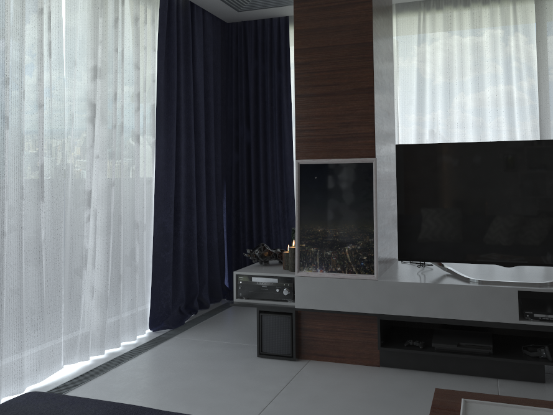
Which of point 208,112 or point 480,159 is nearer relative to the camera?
point 480,159

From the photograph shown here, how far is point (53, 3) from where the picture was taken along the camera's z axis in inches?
120

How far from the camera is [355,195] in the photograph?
10.6 feet

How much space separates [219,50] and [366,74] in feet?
6.94

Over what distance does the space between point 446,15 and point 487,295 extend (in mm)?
2509

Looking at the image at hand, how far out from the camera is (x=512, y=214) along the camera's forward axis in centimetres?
310

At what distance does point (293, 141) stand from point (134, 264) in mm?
1833

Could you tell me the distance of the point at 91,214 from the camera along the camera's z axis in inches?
135

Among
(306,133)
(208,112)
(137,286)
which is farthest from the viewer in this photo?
(208,112)

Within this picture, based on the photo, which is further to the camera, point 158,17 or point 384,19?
point 158,17

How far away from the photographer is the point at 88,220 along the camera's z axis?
3.33m

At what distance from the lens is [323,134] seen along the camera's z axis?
130 inches

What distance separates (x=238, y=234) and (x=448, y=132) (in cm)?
208

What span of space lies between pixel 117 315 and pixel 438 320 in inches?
79.4

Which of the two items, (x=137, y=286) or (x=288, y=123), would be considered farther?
(x=288, y=123)

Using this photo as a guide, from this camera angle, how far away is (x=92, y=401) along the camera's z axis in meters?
2.08

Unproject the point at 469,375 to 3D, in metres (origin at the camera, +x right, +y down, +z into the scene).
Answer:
(1.06, 0.91, 3.09)

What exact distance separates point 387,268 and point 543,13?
7.98 ft

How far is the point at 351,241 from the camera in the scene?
325 cm

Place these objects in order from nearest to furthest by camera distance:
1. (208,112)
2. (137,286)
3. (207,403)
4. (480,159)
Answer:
(207,403), (480,159), (137,286), (208,112)

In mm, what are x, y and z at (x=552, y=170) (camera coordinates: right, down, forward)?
(1533, -202, 3009)

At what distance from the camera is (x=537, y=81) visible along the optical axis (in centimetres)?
419

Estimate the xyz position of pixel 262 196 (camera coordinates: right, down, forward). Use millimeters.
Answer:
(-127, -97, 4950)
